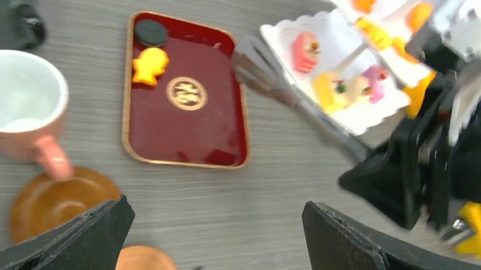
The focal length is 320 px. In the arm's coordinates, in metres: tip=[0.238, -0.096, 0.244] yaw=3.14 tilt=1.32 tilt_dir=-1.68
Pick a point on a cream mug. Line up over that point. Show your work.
Cream mug: pixel (15, 93)
Where the gripper would land: (138, 268)
Error right in the image ≈ -0.141 m
Error up in the image ≈ 0.152 m
Image right, in the arm's axes = (cos(yaw), sin(yaw)) = (cos(3.14), sin(3.14)) = (-1.000, 0.002)
Image up, in the arm's axes = (-sin(yaw), cos(yaw)) = (-0.002, -1.000)
Move = error right × image right + error up × image up = -0.141 × (-1.000, 0.002) + 0.152 × (-0.002, -1.000) = (0.141, -0.152) m
Target = tip + move = (0.238, -0.096) + (0.141, -0.152) = (0.379, -0.248) m
Distance to move = √(0.141² + (-0.152)²) = 0.207 m
Lined up before moving (within 0.02 m)? 0.207 ≥ 0.02, so no
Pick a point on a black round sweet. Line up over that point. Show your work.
Black round sweet: pixel (151, 32)
Where the gripper would land: (138, 268)
Error right in the image ≈ -0.018 m (measured in the arm's xy plane; from this camera angle, the point appears right of the landing spot)
Error up in the image ≈ 0.323 m
Image right, in the arm's axes = (cos(yaw), sin(yaw)) = (cos(3.14), sin(3.14)) = (-1.000, 0.002)
Image up, in the arm's axes = (-sin(yaw), cos(yaw)) = (-0.002, -1.000)
Move = error right × image right + error up × image up = -0.018 × (-1.000, 0.002) + 0.323 × (-0.002, -1.000) = (0.017, -0.323) m
Target = tip + move = (0.238, -0.096) + (0.017, -0.323) = (0.255, -0.419) m
Distance to move = √(0.017² + (-0.323)²) = 0.323 m
Lined up before moving (within 0.02 m)? 0.323 ≥ 0.02, so no
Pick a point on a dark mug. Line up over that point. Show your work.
Dark mug: pixel (1, 19)
Where the gripper would land: (138, 268)
Error right in the image ≈ -0.174 m
Error up in the image ≈ 0.236 m
Image right, in the arm's axes = (cos(yaw), sin(yaw)) = (cos(3.14), sin(3.14)) = (-1.000, 0.002)
Image up, in the arm's axes = (-sin(yaw), cos(yaw)) = (-0.002, -1.000)
Move = error right × image right + error up × image up = -0.174 × (-1.000, 0.002) + 0.236 × (-0.002, -1.000) = (0.174, -0.236) m
Target = tip + move = (0.238, -0.096) + (0.174, -0.236) = (0.412, -0.332) m
Distance to move = √(0.174² + (-0.236)²) = 0.293 m
Lined up before moving (within 0.02 m)? 0.293 ≥ 0.02, so no
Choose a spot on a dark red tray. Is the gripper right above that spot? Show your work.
Dark red tray: pixel (163, 133)
Where the gripper would land: (138, 268)
Error right in the image ≈ 0.016 m
Error up in the image ≈ 0.170 m
Image right, in the arm's axes = (cos(yaw), sin(yaw)) = (cos(3.14), sin(3.14)) = (-1.000, 0.002)
Image up, in the arm's axes = (-sin(yaw), cos(yaw)) = (-0.002, -1.000)
Move = error right × image right + error up × image up = 0.016 × (-1.000, 0.002) + 0.170 × (-0.002, -1.000) = (-0.016, -0.170) m
Target = tip + move = (0.238, -0.096) + (-0.016, -0.170) = (0.222, -0.266) m
Distance to move = √((-0.016)² + (-0.170)²) = 0.171 m
Lined up (within 0.02 m)? 0.171 ≥ 0.02, so no
